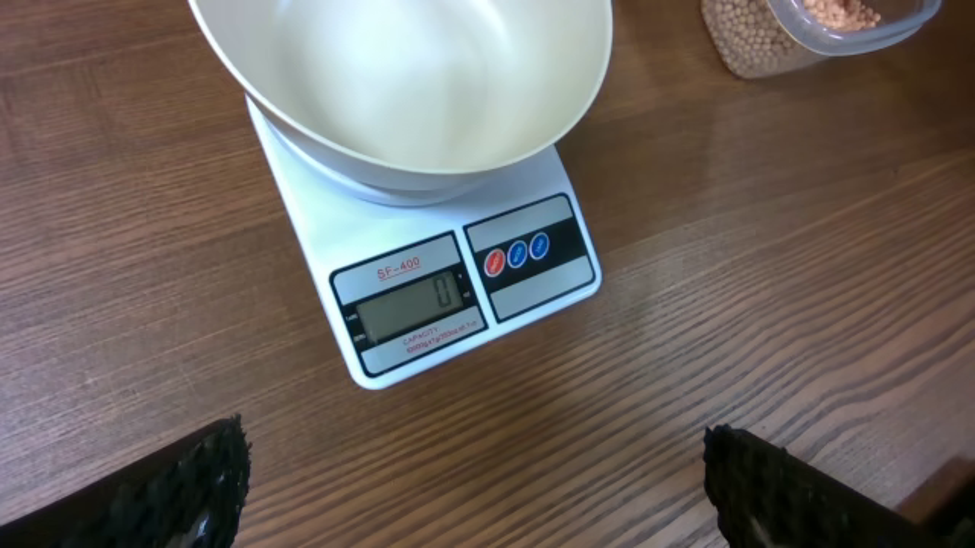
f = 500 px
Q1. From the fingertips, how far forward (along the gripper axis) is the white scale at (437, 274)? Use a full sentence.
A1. To be level with the white scale at (437, 274), the gripper must still advance 15.9cm.

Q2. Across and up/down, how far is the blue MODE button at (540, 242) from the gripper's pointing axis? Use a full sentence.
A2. In the gripper's frame, pointing the fingers straight at the blue MODE button at (540, 242) calls for a shift of 2.9cm to the right and 3.4cm down.

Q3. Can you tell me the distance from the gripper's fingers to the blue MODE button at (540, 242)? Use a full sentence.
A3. The blue MODE button at (540, 242) sits 19.2cm from the gripper's fingertips.

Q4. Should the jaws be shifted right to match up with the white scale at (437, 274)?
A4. Nope.

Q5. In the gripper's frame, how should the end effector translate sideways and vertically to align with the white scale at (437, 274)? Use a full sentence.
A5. To line the gripper up with the white scale at (437, 274) in its own frame, it should move 2.6cm to the left and 4.0cm down.

